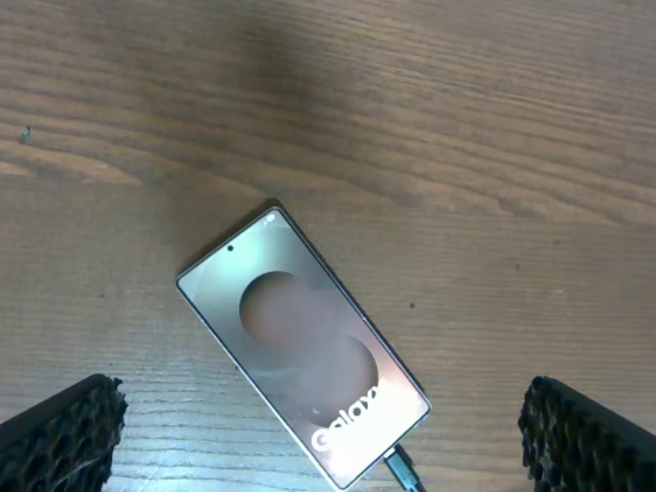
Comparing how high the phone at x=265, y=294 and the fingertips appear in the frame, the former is higher.
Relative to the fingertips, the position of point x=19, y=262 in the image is higher.
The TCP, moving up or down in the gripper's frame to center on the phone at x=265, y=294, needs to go 0.07 m down.
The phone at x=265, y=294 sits 0.18 m from the gripper's fingertips.
